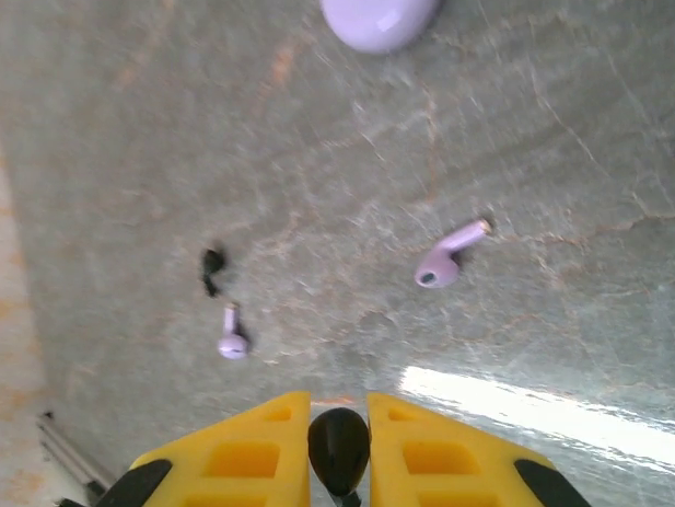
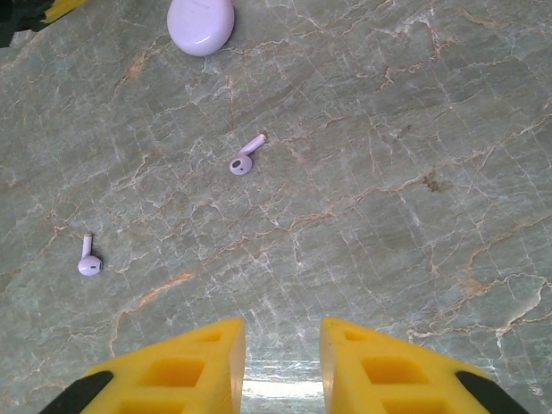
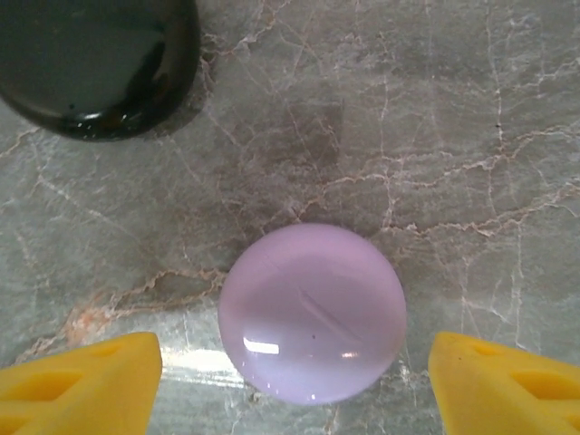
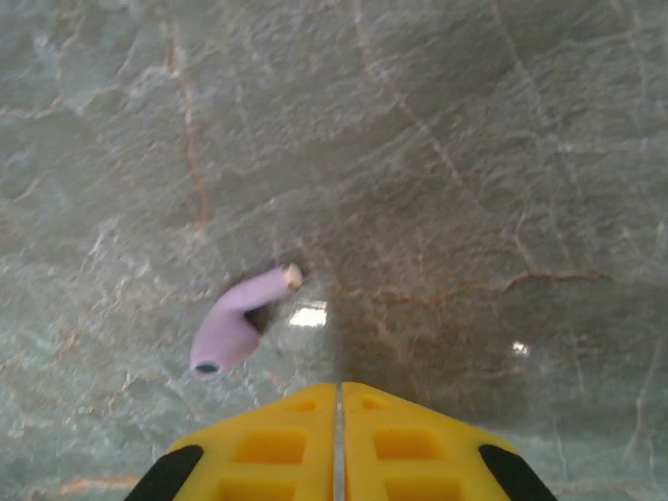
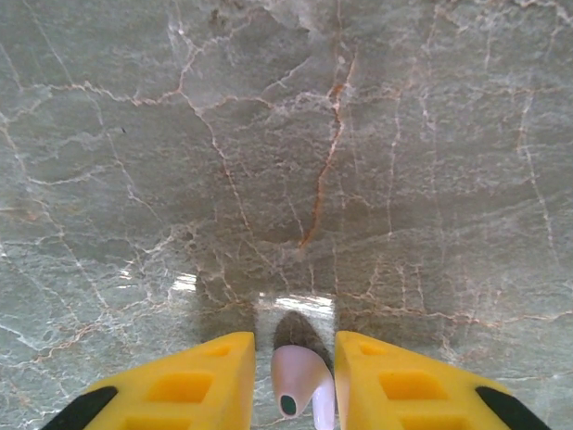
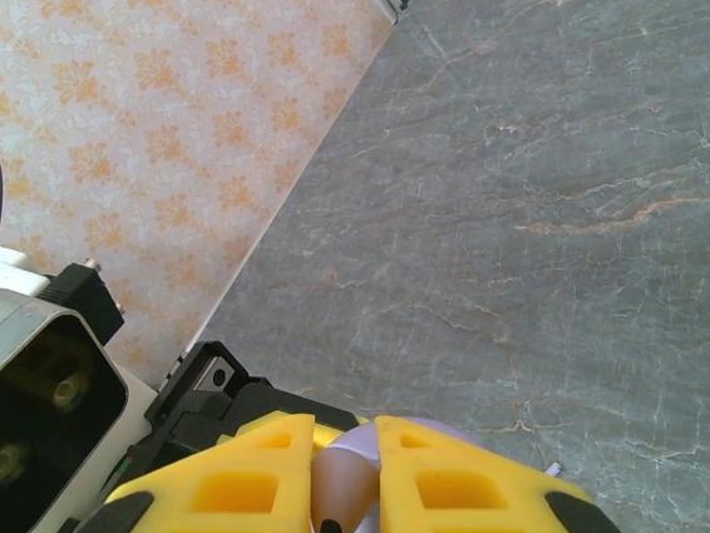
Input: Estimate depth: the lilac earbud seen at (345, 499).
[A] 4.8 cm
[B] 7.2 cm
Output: [B] 7.2 cm
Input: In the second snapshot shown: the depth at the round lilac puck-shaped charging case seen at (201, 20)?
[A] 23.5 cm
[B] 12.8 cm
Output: [A] 23.5 cm
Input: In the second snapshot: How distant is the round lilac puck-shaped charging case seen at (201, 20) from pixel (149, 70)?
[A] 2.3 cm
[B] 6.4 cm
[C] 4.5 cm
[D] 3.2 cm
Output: [B] 6.4 cm
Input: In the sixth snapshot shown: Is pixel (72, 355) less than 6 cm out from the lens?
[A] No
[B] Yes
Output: [A] No
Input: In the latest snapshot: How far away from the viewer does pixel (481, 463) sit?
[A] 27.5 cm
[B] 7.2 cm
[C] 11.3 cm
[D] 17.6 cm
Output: [B] 7.2 cm
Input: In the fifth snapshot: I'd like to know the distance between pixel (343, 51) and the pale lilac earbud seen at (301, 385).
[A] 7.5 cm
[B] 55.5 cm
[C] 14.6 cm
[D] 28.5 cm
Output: [A] 7.5 cm
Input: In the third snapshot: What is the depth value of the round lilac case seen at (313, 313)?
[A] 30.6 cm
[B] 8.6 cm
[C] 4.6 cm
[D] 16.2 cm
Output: [B] 8.6 cm
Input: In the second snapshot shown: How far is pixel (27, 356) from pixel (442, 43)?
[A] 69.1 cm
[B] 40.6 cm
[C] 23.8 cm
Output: [B] 40.6 cm
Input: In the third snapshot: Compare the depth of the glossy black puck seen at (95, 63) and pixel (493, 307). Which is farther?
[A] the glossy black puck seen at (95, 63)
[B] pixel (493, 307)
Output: [B] pixel (493, 307)
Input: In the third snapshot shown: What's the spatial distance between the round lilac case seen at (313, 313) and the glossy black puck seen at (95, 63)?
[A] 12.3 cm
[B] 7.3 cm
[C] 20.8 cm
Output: [B] 7.3 cm
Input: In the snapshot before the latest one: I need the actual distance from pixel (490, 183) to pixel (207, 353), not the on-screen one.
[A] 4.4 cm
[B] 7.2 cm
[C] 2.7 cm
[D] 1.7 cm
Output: [B] 7.2 cm
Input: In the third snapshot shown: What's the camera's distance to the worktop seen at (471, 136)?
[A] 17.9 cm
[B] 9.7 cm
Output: [B] 9.7 cm
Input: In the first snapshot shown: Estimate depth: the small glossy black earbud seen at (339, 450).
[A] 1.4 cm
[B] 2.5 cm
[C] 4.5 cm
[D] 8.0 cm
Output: [D] 8.0 cm
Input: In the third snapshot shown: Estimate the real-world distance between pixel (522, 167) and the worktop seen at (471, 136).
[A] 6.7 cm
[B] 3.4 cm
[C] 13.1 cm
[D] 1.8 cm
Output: [D] 1.8 cm
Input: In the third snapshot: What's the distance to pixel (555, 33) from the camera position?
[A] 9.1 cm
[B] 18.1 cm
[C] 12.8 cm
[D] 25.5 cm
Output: [A] 9.1 cm
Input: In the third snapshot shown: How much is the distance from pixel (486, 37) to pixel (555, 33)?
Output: 1.8 cm
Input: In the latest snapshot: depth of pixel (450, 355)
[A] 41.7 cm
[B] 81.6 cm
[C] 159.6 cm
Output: [A] 41.7 cm
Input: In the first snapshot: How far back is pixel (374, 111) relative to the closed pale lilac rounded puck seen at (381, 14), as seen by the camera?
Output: 3.1 cm
